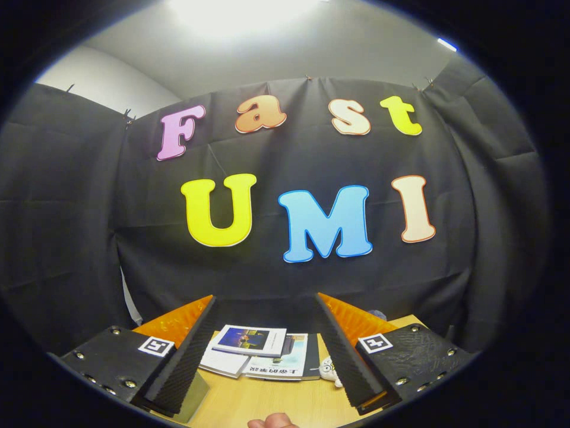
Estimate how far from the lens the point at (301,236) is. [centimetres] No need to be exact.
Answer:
~72 cm
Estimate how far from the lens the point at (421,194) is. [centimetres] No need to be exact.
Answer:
~67 cm
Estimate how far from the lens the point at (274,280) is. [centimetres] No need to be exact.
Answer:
~70 cm
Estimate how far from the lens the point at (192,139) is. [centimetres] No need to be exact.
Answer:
~84 cm
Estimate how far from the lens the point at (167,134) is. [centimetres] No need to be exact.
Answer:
~86 cm
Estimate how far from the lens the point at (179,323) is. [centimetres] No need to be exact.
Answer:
~9 cm
